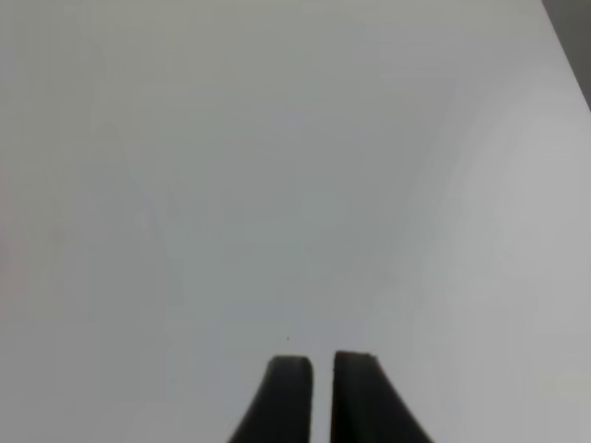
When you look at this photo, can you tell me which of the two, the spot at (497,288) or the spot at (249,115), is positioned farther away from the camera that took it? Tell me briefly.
The spot at (249,115), I'd say.
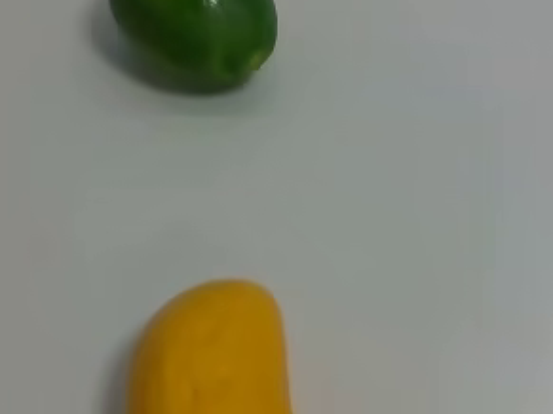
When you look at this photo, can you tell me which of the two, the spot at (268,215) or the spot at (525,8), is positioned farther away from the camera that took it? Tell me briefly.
The spot at (525,8), I'd say.
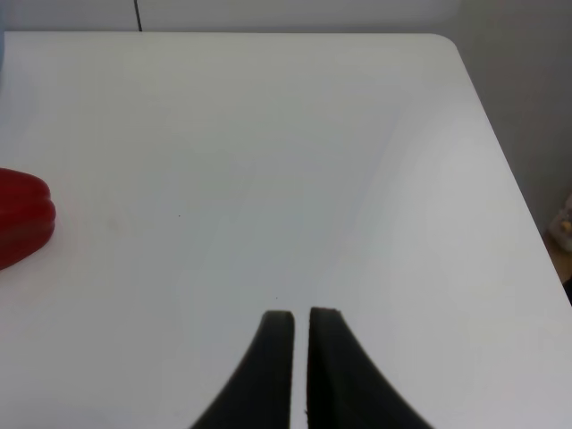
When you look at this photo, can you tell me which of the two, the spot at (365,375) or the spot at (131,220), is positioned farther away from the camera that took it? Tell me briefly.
The spot at (131,220), I'd say.
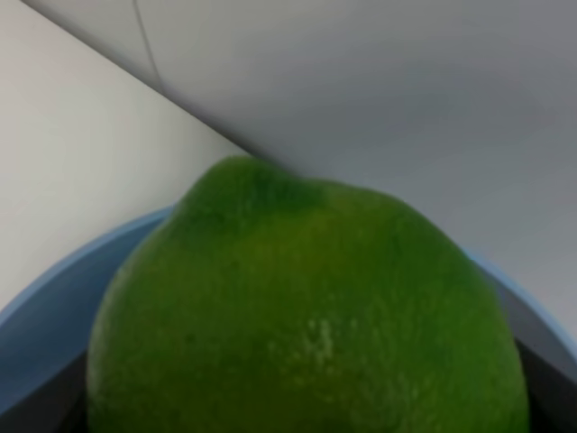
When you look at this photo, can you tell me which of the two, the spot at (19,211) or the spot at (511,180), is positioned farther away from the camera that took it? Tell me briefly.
The spot at (19,211), I'd say.
